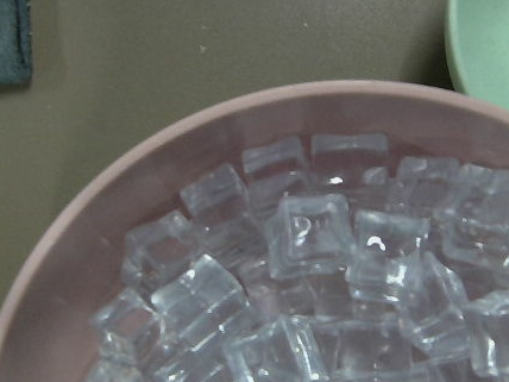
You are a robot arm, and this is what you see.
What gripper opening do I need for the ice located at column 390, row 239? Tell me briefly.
The ice located at column 390, row 239 has a width of 2.0 cm.
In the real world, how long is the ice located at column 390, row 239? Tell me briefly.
Taking its longest dimension, the ice located at column 390, row 239 measures about 2.8 cm.
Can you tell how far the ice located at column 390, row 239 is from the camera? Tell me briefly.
The ice located at column 390, row 239 has a depth from the camera of 17.3 cm.
